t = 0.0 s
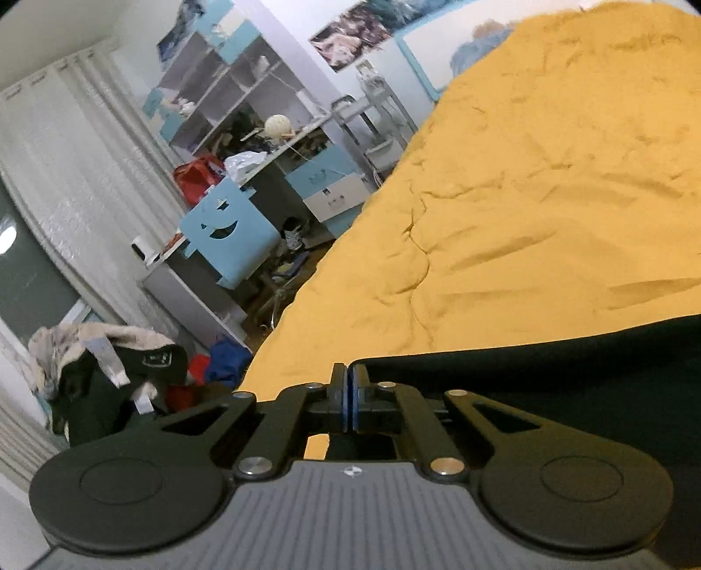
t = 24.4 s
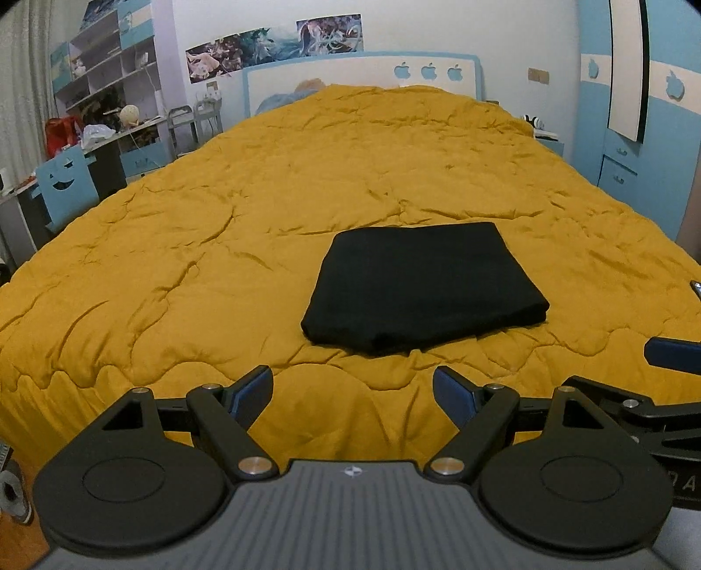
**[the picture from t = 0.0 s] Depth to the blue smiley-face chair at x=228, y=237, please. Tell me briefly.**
About 142 centimeters from the camera.

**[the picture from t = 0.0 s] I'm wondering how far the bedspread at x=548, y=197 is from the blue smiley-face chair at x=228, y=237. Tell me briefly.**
approx 136 centimeters

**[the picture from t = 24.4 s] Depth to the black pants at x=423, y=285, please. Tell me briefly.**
Close to 33 centimeters.

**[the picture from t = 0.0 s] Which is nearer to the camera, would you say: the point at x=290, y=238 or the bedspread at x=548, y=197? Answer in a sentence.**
The bedspread at x=548, y=197 sits closer.

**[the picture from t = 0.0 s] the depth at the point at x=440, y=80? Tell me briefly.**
Around 140 centimeters.

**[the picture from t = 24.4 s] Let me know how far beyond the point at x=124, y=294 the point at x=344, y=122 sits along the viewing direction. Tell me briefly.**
Something like 99 centimeters.

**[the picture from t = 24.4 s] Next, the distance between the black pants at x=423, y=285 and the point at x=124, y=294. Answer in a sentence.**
I get 37 centimeters.

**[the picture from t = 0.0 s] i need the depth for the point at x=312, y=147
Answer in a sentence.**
I'd estimate 164 centimeters.

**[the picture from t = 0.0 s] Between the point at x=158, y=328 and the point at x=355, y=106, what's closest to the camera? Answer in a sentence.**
The point at x=355, y=106 is nearer.

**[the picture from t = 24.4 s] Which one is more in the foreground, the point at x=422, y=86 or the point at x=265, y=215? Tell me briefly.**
Going with the point at x=265, y=215.

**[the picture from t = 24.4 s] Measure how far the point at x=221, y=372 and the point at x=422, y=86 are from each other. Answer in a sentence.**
The distance is about 185 centimeters.

